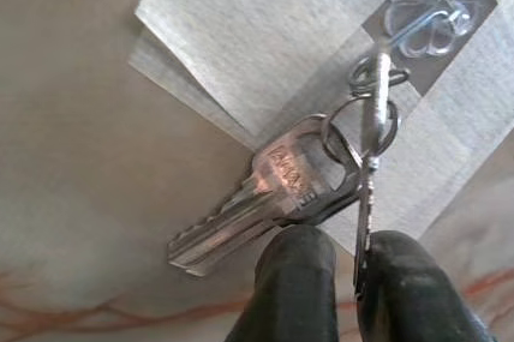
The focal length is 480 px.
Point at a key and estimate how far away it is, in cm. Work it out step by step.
Location: (294, 186)
Endpoints: (179, 267), (349, 146)
Size in pixels = sqrt((349 - 179)^2 + (267 - 146)^2) = 209 px
Physical size ≈ 4.9 cm
Distance = focal length * physical size / size in pixels = 480 * 4.9 / 209 = 11.3 cm
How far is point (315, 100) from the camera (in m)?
0.102
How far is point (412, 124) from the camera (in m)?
0.113
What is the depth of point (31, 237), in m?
0.093
